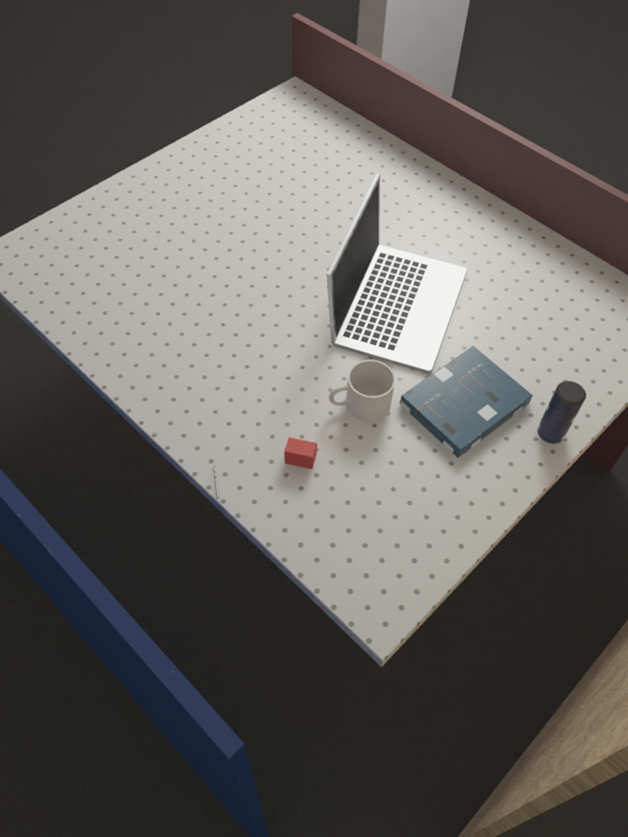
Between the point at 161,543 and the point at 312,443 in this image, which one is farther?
the point at 161,543

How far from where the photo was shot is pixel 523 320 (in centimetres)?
160.6

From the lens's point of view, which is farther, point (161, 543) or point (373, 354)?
point (161, 543)

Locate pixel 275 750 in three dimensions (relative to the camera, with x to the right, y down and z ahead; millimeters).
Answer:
(-87, 748, 1710)

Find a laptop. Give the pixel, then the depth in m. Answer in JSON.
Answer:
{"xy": [388, 295], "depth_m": 1.622}

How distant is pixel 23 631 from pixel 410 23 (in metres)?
2.302

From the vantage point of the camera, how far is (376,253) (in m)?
1.693

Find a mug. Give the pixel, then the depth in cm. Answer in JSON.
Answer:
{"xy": [370, 384], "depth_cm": 149.3}

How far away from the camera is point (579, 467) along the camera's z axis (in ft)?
7.040

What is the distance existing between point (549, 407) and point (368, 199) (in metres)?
0.544

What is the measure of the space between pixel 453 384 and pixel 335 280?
302mm

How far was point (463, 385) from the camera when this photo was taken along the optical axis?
146.9 cm

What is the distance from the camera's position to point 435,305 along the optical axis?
1.609 meters

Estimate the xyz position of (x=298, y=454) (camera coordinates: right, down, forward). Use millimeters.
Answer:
(-27, 64, 1358)

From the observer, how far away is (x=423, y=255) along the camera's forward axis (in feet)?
5.612

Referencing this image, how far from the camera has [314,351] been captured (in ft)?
5.077

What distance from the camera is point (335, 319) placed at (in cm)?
150.2

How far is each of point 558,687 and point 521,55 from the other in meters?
2.718

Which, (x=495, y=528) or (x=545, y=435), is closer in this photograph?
(x=495, y=528)
